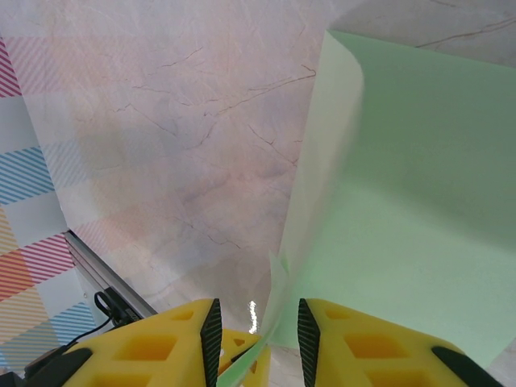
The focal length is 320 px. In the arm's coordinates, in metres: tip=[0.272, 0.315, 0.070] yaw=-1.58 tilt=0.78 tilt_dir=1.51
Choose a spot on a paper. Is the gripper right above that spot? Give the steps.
Paper: pixel (403, 201)
Going straight down, the gripper lands at: (355, 238)
Offset right in the picture ≈ 0.015 m
Offset up in the picture ≈ 0.020 m
Picture right, in the arm's axes = (cos(yaw), sin(yaw)) = (cos(-1.58), sin(-1.58)) = (-0.009, -1.000)
Picture up, in the arm's axes = (-sin(yaw), cos(yaw)) = (1.000, -0.009)
Move = offset right × picture right + offset up × picture up = 0.015 × (-0.009, -1.000) + 0.020 × (1.000, -0.009) = (0.020, -0.015) m
Target = tip + move = (0.272, 0.315) + (0.020, -0.015) = (0.292, 0.300) m
Distance to move = √(0.020² + (-0.015)²) = 0.025 m
Lined up (within 0.02 m)? 0.025 ≥ 0.02, so no
